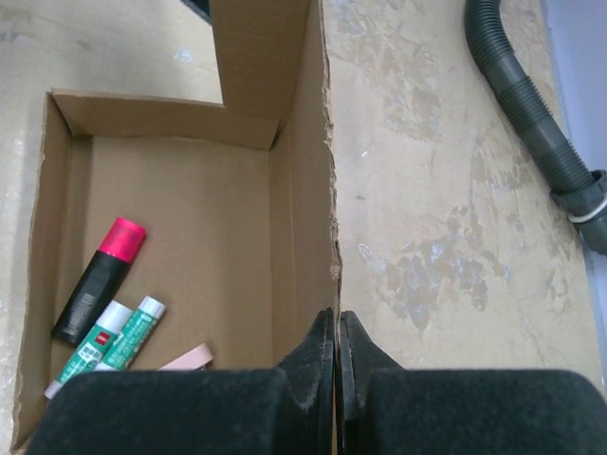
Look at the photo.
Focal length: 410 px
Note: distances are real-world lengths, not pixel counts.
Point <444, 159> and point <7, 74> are 17.6 inches apart.
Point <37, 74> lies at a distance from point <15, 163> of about 3.4 inches.
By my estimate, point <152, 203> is 15.1 inches from the camera.
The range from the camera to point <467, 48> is 21.6 inches.
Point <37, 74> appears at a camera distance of 15.4 inches.
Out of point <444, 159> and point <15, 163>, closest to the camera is point <15, 163>.
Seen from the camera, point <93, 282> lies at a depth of 13.5 inches.
